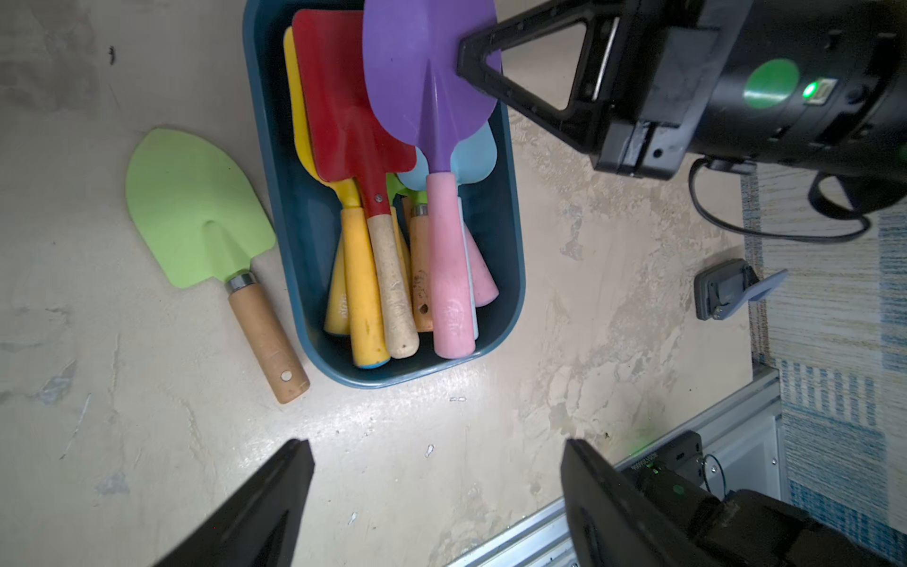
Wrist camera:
What's the left-right separation from the fingertips to the storage box seen at (510, 246)?

2.2 inches right, more or less.

Work out how far left or right the purple shovel seen at (422, 83) is from the claw.

0.3 inches left or so.

In the wrist-mounted camera's picture, how far above or below the tool's aim does the purple shovel seen at (422, 83) appear?

The purple shovel seen at (422, 83) is 3.8 inches up.

Work out how far the purple shovel seen at (422, 83) is from the camera's viewpoint.

About 6.6 inches from the camera.

Tool tip moves 10 inches along its heading. Still short of the storage box seen at (510, 246) afterwards?

no

